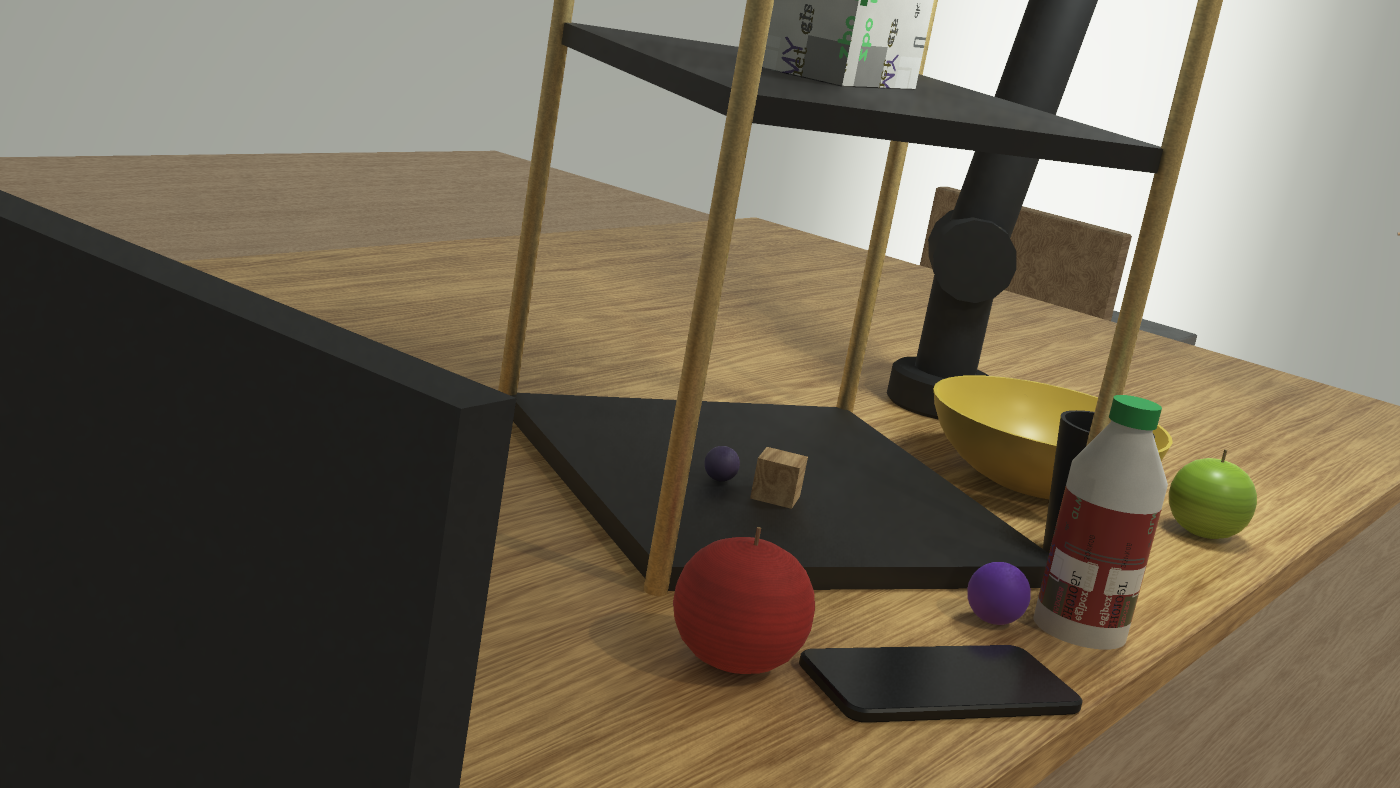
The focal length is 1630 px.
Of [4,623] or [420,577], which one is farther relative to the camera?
[4,623]

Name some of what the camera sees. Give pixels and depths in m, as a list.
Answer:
- bottle [1105, 531]: 1.006 m
- ball [998, 593]: 1.016 m

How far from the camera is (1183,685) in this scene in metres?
2.875

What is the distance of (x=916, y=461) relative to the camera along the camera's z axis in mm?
1291

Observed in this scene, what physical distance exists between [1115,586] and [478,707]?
42.2 cm

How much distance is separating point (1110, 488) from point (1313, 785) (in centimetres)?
182.8

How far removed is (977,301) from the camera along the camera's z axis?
1.455m

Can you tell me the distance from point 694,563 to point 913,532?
281 mm

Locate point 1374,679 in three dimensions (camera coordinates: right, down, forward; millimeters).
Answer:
(1266, 536, 3057)

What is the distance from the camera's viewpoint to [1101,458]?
1008 mm

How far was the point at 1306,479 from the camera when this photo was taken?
1.502 meters

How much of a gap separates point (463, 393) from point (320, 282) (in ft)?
3.973

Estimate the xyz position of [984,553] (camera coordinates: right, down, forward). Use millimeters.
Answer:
(195, 109, 1114)

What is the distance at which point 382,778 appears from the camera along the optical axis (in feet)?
1.404

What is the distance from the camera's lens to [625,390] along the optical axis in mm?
1398

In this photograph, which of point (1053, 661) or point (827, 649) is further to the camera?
point (1053, 661)

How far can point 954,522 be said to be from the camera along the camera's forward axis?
1.165 meters

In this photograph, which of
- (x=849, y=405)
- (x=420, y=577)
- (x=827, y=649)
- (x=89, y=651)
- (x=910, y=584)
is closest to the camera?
(x=420, y=577)
